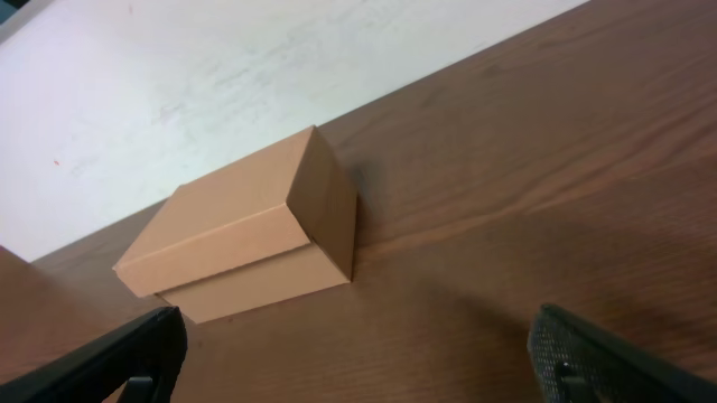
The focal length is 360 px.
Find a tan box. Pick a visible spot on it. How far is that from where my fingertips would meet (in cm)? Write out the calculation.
Where the fingertips would meet: at (354, 333), depth ~ 9.5 cm
Tan box: at (242, 246), depth ~ 29.5 cm
Forward = object depth - fingertip depth = 29.5 - 9.5 = 20.0 cm
Right of the fingertips ~ -9.1 cm
Down from the fingertips ~ 0.3 cm
Straight-line distance = sqrt(forward**2 + right**2 + down**2) = sqrt(20.0**2 + (-9.1)**2 + 0.3**2) = 22.0 cm
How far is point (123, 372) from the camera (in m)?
0.07
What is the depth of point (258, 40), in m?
0.55
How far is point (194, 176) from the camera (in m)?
0.73
